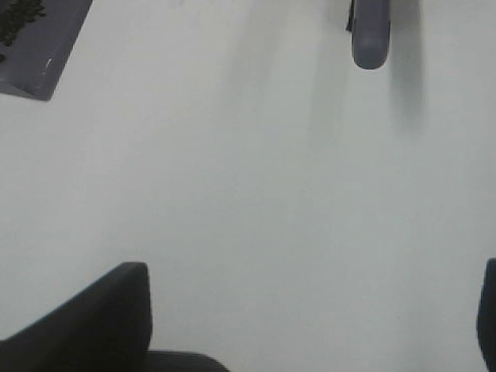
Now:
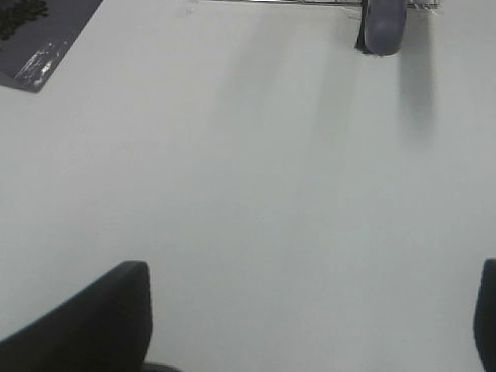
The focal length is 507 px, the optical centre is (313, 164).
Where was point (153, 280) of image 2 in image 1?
[178, 279]
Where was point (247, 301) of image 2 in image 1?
[261, 294]
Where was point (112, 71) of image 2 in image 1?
[115, 72]
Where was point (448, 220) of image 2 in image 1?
[439, 206]
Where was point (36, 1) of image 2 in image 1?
[31, 0]
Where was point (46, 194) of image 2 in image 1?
[72, 204]
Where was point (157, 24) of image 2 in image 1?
[151, 17]
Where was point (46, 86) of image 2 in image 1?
[54, 93]
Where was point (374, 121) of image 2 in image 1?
[368, 109]
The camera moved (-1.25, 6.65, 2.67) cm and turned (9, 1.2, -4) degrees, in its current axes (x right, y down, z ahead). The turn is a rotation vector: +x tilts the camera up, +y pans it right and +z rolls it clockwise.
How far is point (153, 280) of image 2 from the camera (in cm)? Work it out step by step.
In image 1: (178, 279)
Lens distortion: small
Without the rotation = (178, 279) rotated by (-9, -1.2, 4) degrees = (149, 357)
Shift in y = 357 - 280 = 77 px
Pixels from centre = 357 - 164 = 193 px
Depth = (focal length * move down - pixels from centre * move ahead) / shift = (507 * 6.65 - 193 * 2.67) / 77 = (3371.55 - 515.31) / 77 = 2856.24 / 77 = 37.1 cm
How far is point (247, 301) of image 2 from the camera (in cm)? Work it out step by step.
In image 1: (261, 294)
Lens distortion: small
Without the rotation = (261, 294) rotated by (-9, -1.2, 4) degrees = (235, 379)
Shift in y = 379 - 301 = 78 px
Pixels from centre = 379 - 164 = 215 px
Depth = (focal length * move down - pixels from centre * move ahead) / shift = (507 * 6.65 - 215 * 2.67) / 78 = (3371.55 - 574.05) / 78 = 2797.5 / 78 = 35.9 cm
